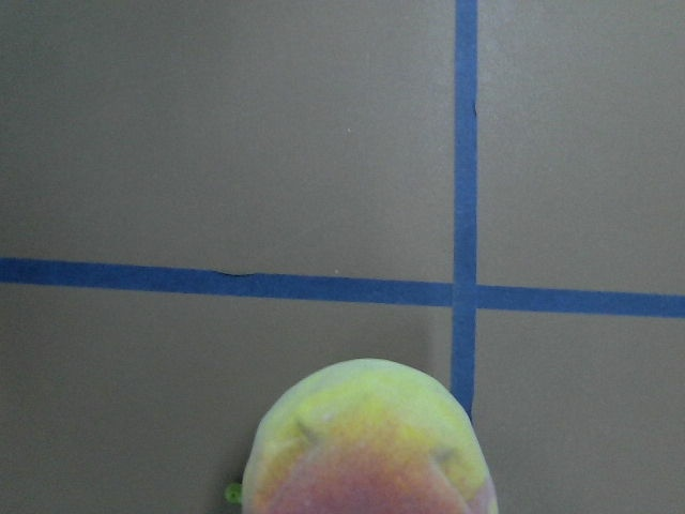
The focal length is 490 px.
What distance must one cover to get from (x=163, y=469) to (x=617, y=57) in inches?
10.17

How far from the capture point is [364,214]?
205mm

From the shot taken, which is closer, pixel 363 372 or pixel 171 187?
pixel 363 372

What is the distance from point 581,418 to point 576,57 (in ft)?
0.511

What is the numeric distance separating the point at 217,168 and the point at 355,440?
12.4 centimetres

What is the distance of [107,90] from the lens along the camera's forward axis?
20.3 cm

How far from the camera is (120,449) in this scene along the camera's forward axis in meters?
0.189

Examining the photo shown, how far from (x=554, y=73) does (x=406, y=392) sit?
160 millimetres

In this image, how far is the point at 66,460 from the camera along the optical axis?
0.187m

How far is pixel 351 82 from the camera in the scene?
0.211 m

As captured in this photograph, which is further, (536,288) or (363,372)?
(536,288)

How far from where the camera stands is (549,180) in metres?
0.212

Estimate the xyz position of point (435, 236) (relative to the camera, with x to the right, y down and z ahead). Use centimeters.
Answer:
(3.9, -0.8, 20.6)

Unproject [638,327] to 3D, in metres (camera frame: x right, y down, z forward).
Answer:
(0.125, 0.030, 0.208)

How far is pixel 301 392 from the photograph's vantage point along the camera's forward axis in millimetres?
151

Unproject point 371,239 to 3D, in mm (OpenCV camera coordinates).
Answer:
(12, -7, 204)

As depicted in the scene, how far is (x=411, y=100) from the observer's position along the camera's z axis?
8.33 inches

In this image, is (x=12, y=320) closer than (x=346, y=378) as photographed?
No

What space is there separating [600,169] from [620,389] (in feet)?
0.306

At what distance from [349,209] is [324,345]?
56 millimetres

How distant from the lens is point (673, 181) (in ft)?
0.707
